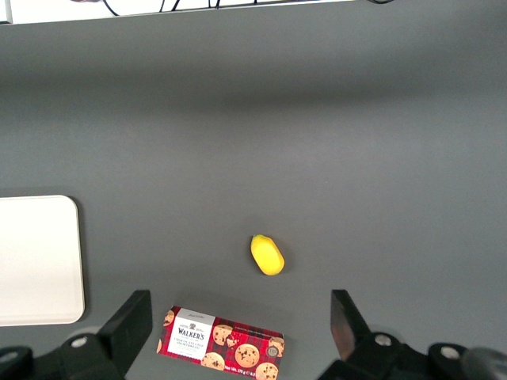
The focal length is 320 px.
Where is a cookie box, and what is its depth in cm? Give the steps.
Position in the image: (217, 343)
Opposite edges: (163, 329), (280, 359)
Size in pixels = sqrt((280 - 163)^2 + (359 - 329)^2) = 121 px
Actual size ≈ 21.7 cm
Distance = focal length * actual size / size in pixels = 320 * 21.7 / 121 = 57.4 cm
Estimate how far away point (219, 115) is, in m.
0.604
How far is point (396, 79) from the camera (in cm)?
58.6
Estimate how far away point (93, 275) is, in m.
0.637
